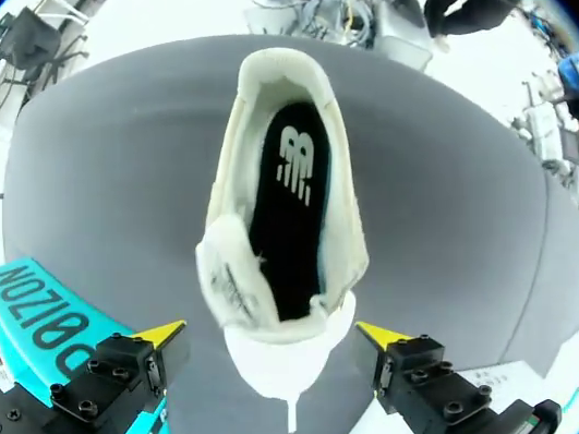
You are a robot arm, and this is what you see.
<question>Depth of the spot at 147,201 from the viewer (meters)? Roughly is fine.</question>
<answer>about 0.22 meters</answer>
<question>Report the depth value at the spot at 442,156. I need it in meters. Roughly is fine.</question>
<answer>about 0.21 meters</answer>
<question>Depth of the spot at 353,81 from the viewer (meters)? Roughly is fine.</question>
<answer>about 0.21 meters</answer>
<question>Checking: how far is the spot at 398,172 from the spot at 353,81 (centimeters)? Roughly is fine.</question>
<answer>about 11 centimeters</answer>
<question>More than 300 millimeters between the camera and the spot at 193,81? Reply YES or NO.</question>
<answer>NO</answer>
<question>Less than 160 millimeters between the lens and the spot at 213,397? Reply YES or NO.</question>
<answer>NO</answer>
